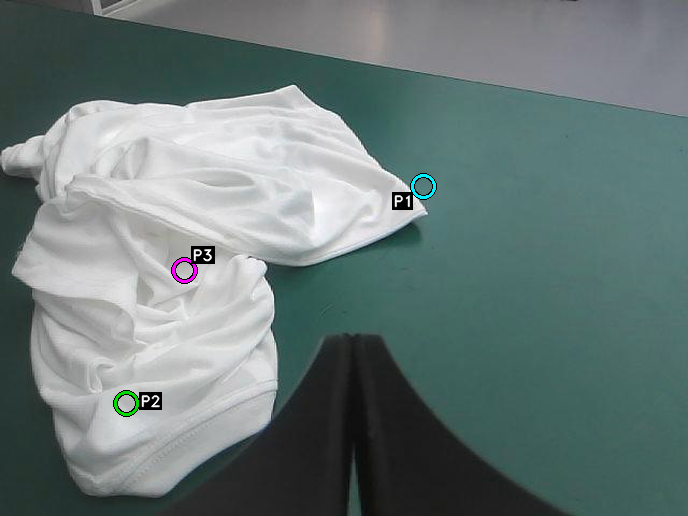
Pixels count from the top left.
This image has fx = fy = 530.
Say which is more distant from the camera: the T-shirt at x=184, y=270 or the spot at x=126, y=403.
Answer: The T-shirt at x=184, y=270.
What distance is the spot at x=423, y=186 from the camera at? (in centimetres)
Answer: Approximately 52.4 centimeters.
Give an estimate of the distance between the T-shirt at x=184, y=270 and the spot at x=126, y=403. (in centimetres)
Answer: Approximately 10.5 centimeters.
